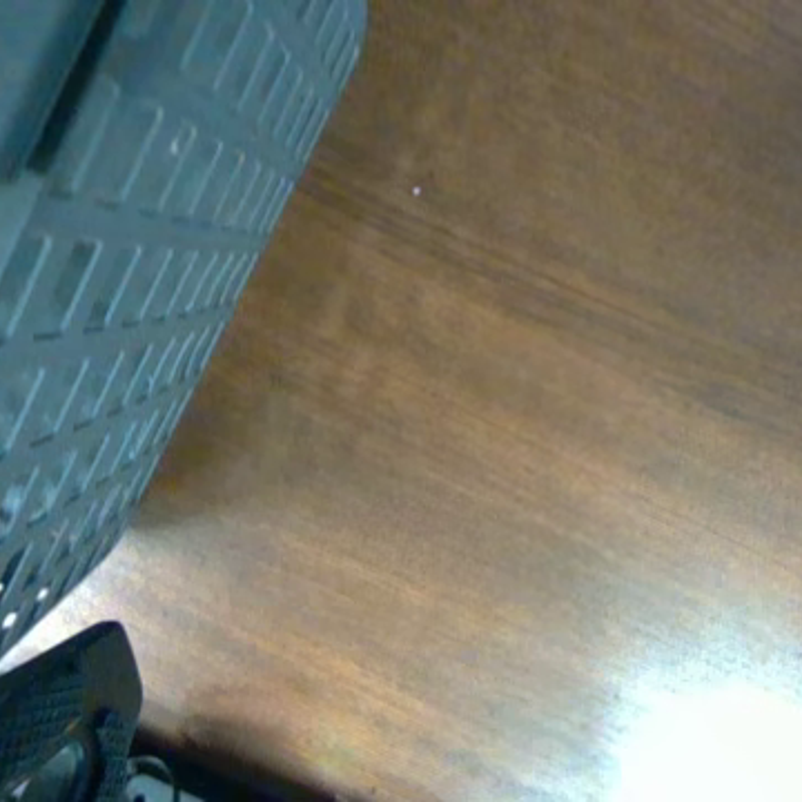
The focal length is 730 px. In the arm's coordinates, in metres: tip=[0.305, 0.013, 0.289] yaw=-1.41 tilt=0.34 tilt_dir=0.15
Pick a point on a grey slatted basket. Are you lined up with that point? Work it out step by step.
Grey slatted basket: at (67, 281)
Where the gripper would land: (497, 403)
Gap right in the picture ≈ -0.109 m
Gap up in the picture ≈ 0.053 m
Picture right, in the arm's axes = (cos(yaw), sin(yaw)) = (cos(-1.41), sin(-1.41)) = (0.160, -0.987)
Picture up, in the arm's axes = (-sin(yaw), cos(yaw)) = (0.987, 0.160)
Move = gap right × picture right + gap up × picture up = -0.109 × (0.160, -0.987) + 0.053 × (0.987, 0.160) = (0.035, 0.116) m
Goal = tip + move = (0.305, 0.013) + (0.035, 0.116) = (0.340, 0.129) m
Distance to move = √(0.035² + 0.116²) = 0.121 m
Lined up (within 0.02 m)? 0.121 ≥ 0.02, so no
